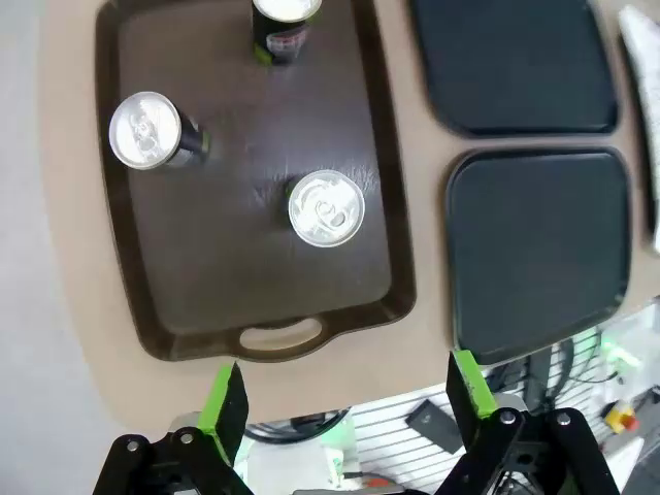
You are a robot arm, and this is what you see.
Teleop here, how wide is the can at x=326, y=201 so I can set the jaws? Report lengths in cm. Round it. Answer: approximately 5 cm
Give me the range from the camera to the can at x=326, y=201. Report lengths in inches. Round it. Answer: approximately 10 in
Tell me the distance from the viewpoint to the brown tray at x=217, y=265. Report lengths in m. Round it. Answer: approximately 0.36 m
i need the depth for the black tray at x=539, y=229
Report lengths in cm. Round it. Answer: approximately 42 cm
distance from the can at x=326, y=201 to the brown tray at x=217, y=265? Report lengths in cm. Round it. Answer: approximately 16 cm
